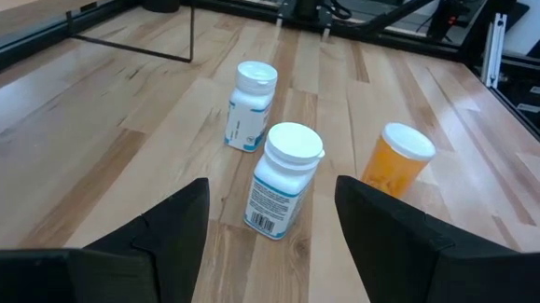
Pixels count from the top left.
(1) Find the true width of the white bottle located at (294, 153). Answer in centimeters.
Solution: 3.9 centimeters
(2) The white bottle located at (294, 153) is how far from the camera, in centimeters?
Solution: 19.8 centimeters
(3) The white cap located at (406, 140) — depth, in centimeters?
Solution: 25.4 centimeters
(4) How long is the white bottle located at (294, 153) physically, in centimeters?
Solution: 9.0 centimeters
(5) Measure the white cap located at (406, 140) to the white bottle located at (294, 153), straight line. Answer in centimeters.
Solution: 11.9 centimeters
